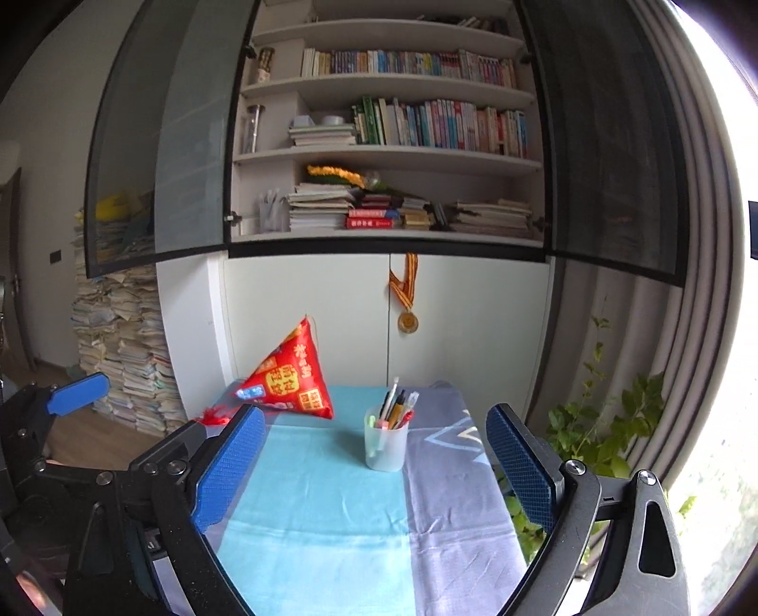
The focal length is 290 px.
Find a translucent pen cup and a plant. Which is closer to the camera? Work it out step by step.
Translucent pen cup: at (385, 446), depth ≈ 41.7 cm
Plant: at (580, 433), depth ≈ 51.8 cm
Comparison: 41.7 < 51.8
Closer to the camera: translucent pen cup
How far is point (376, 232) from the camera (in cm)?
80.3
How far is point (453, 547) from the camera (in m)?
0.29
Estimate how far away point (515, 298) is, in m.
0.84
